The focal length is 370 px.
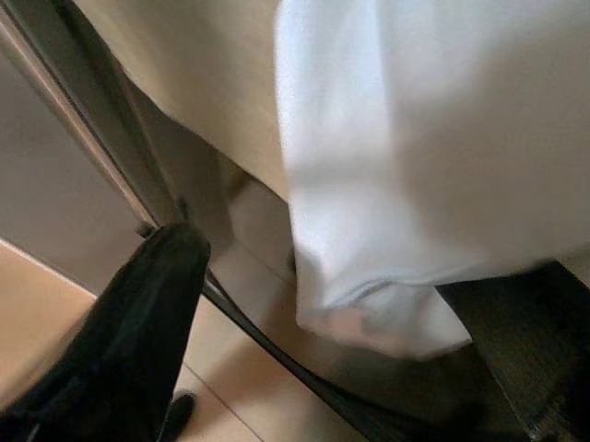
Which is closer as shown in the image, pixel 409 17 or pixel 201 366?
pixel 409 17

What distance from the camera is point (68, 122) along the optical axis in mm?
386

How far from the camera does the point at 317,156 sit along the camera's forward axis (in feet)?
0.288

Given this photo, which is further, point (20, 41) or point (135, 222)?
point (135, 222)

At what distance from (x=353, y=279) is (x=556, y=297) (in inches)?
1.75

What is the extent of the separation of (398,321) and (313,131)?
5.9 cm

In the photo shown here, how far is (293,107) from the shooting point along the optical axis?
0.082 m

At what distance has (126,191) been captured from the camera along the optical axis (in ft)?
1.660

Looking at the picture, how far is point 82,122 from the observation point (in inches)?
15.36

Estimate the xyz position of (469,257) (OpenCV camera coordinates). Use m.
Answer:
(0.037, 0.009, 0.078)

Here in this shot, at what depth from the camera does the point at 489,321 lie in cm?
7.6

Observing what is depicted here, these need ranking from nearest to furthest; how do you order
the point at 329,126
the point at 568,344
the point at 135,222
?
1. the point at 568,344
2. the point at 329,126
3. the point at 135,222

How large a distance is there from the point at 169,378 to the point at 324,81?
0.069 meters

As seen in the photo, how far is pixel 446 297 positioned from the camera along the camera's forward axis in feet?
0.270

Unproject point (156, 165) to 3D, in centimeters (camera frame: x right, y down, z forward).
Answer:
(-17.3, -6.2, 46.4)

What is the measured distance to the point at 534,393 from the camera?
0.067 metres

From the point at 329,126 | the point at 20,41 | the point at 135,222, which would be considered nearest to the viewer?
the point at 329,126

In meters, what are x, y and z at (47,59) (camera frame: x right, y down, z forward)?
(-0.218, -0.137, 0.328)

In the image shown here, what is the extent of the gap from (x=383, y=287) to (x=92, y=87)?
14.56 inches

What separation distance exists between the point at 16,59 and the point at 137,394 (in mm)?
374

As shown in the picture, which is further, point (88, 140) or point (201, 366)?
point (201, 366)

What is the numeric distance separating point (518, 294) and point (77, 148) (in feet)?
1.505

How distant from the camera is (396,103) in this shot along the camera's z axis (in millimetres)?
78
